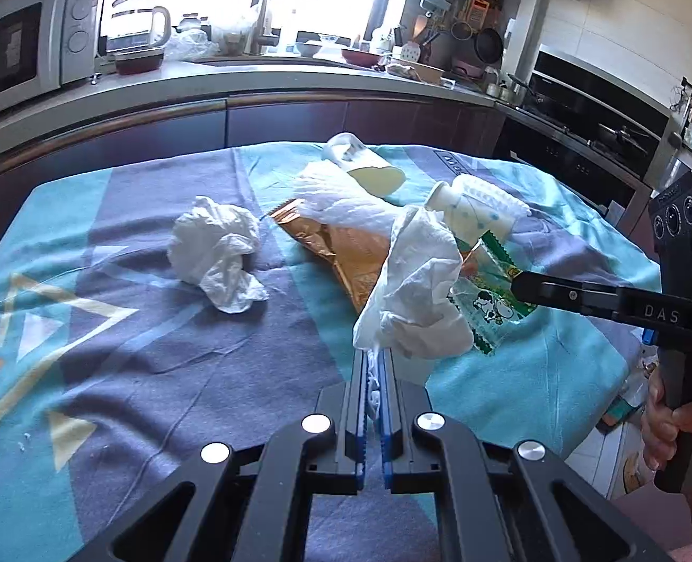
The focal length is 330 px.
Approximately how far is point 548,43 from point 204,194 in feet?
7.125

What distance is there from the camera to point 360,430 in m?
0.078

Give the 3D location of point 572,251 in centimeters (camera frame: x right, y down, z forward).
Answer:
(28.5, -3.6, 33.9)

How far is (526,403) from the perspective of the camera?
0.592 feet

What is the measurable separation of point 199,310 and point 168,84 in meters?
0.479

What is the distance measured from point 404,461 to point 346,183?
19.9 centimetres

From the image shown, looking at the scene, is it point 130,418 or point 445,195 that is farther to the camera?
point 445,195

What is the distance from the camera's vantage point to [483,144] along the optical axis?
1447 mm

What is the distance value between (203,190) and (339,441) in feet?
0.991

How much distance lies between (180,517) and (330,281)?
0.197 meters

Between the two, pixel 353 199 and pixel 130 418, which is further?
pixel 353 199

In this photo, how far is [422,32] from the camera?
4.188ft

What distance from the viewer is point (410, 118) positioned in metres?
0.971

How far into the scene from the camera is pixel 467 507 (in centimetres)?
4.9

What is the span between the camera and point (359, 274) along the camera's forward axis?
21.2 centimetres

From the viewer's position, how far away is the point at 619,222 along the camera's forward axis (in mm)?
1105

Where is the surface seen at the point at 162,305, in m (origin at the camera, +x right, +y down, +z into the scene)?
(-0.121, 0.016, 0.190)

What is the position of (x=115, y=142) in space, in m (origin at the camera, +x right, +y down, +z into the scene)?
(-0.400, -0.230, 0.417)

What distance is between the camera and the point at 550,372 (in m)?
0.203

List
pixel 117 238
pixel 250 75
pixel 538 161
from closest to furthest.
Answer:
pixel 117 238, pixel 250 75, pixel 538 161

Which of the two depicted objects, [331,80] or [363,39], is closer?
[331,80]

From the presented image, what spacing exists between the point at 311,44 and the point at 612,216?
5.079 feet

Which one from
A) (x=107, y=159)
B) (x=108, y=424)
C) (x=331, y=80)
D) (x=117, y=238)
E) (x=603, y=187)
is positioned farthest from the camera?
(x=603, y=187)
